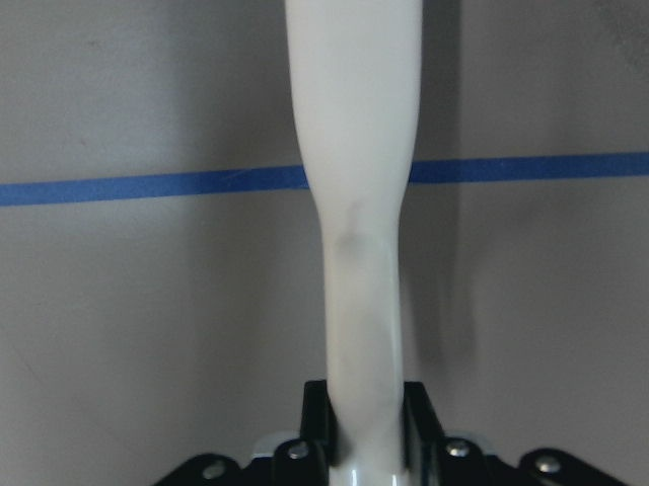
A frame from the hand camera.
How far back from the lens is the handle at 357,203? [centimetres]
~14.0 cm
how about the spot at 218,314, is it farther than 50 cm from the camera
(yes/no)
no
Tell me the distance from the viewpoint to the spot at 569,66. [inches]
~7.2 in
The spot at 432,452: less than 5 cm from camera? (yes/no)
no
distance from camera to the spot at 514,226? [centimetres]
~20.6 cm
